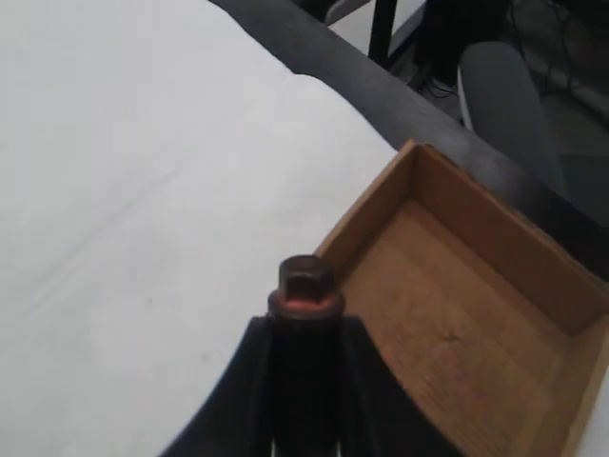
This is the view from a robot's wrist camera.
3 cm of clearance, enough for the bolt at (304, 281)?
Yes
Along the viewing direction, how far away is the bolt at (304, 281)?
4.3 in
